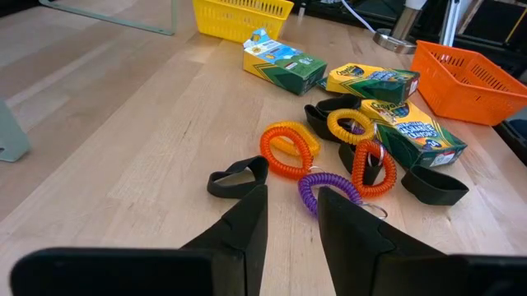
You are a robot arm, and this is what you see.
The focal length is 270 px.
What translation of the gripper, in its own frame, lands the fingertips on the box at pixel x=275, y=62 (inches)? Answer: 0.1 inches to the right, 1.7 inches up, 13.2 inches forward
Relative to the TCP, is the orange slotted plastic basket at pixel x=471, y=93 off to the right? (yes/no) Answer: yes
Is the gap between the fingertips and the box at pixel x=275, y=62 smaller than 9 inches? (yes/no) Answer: no
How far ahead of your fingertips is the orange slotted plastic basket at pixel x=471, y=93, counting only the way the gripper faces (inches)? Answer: 12.4 inches
